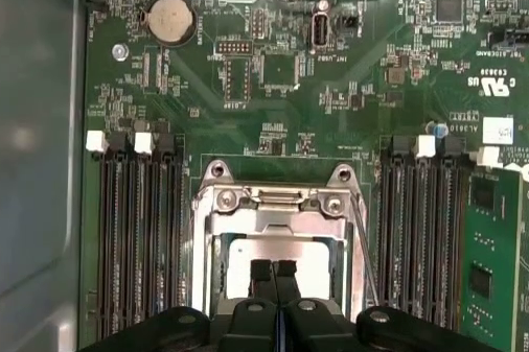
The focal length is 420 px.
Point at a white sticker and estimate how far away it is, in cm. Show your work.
Position in the image: (497, 128)
Edges: (482, 131), (512, 131)
Span in the image = 512 - 482 = 30 px
True span ≈ 1.3 cm
Distance from the camera = focal length × true span / span in the image = 420 × 1.3 / 30 = 18.2 cm
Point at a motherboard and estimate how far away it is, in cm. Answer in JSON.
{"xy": [278, 103], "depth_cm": 18.4}
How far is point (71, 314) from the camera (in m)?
0.186
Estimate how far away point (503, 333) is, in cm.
15.0
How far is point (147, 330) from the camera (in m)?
0.100
